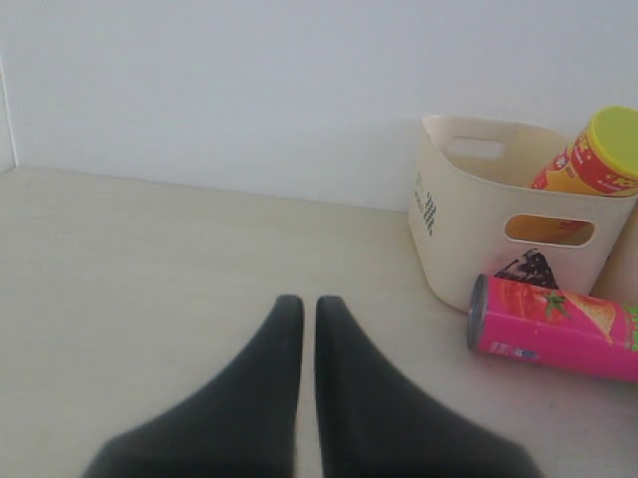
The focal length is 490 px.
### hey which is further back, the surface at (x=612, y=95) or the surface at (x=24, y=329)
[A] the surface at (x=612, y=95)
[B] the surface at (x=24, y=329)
A

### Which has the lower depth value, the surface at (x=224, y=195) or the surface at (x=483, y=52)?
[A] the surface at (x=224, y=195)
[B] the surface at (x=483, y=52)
B

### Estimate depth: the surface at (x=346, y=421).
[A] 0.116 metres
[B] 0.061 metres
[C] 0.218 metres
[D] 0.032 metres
B

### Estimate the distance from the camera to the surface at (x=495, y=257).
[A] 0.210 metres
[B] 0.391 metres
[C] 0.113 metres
B

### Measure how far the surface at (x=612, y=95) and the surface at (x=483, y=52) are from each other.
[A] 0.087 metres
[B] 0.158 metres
B

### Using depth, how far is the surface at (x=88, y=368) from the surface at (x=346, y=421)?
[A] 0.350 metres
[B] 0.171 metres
A

